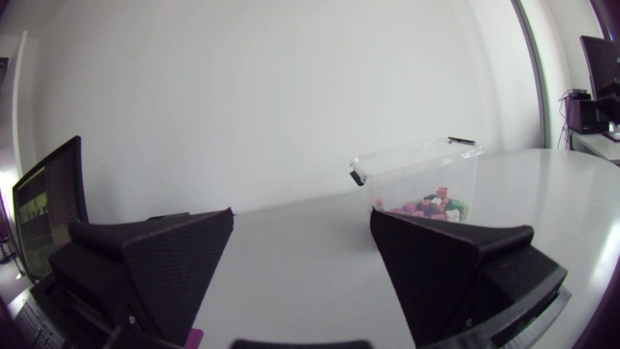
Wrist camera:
The camera is separated from pixel [299, 329] by two hundred sixty-two millimetres.
In the real scene, pixel [476, 237] and the container at pixel [418, 179] are separated by three hundred fifty-eight millimetres, point to point.
The nearer to the camera, of the container at pixel [418, 179] and pixel [354, 219], is the container at pixel [418, 179].
Pixel [210, 143] is at a depth of seven hundred ninety-four millimetres.
Along the camera's viewing axis, pixel [194, 129] is seven hundred eighty-five millimetres out.
